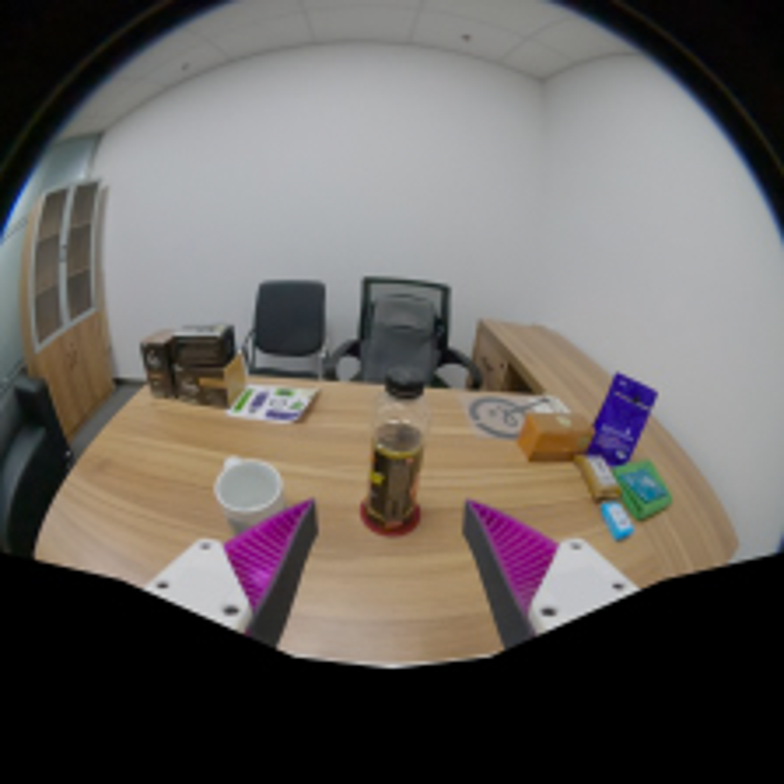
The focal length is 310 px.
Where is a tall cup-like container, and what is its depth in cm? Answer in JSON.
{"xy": [400, 414], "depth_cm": 31.6}
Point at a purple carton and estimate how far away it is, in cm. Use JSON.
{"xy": [617, 425], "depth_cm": 53.5}
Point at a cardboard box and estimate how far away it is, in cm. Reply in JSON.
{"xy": [544, 435], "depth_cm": 52.4}
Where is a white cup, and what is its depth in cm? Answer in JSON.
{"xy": [250, 495], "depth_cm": 37.9}
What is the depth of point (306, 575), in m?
0.321
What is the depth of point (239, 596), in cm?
6.3
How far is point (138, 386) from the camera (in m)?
1.763
